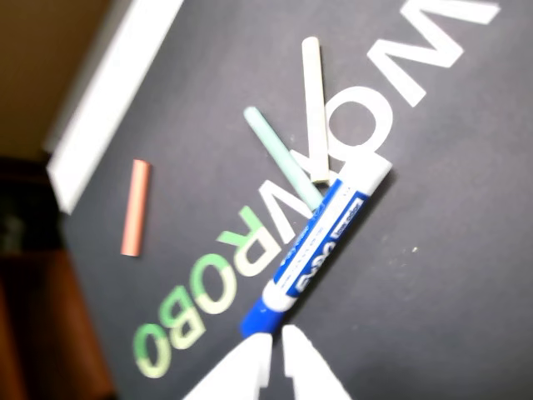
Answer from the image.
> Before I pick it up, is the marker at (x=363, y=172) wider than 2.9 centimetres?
No.
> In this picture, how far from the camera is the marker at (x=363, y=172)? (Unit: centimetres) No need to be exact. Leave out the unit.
13
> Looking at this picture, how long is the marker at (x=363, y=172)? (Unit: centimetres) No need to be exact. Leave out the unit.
12
